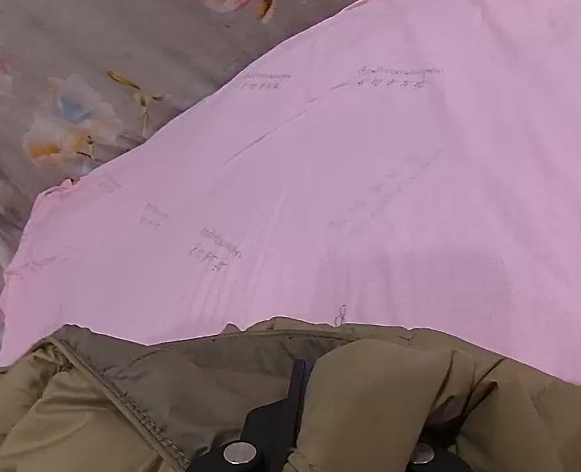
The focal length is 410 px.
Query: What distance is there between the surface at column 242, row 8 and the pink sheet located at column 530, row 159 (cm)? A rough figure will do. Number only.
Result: 53
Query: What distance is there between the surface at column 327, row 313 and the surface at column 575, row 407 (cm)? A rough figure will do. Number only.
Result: 13
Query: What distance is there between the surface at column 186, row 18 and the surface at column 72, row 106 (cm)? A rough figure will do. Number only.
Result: 29
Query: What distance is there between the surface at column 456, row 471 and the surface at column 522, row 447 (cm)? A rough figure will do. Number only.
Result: 3
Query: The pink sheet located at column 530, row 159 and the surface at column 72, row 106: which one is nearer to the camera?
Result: pink sheet located at column 530, row 159
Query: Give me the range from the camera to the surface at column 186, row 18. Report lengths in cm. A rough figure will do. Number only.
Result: 57
